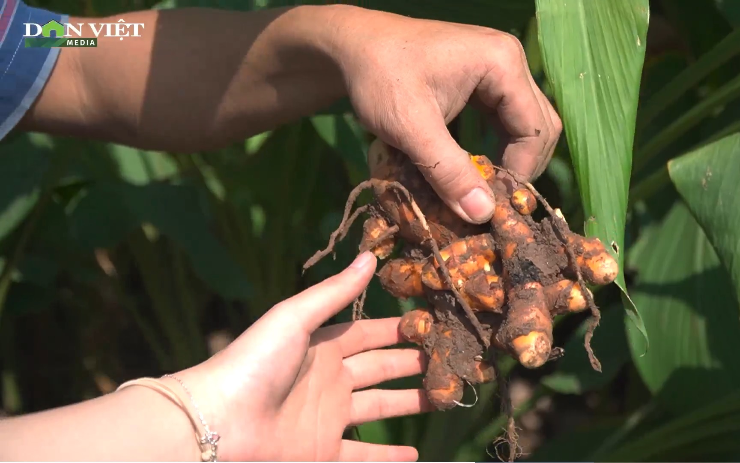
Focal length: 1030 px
From the image, the width of the clump of roots @ 474,273 is estimated at 142mm.
Measured from the camera, the clump of roots @ 474,273 is 642mm away.
At full length, the beaded bracelet @ 196,424 measures close to 58mm.
The distance of the clump of roots @ 474,273 from the beaded bracelet @ 196,424 is about 192mm.
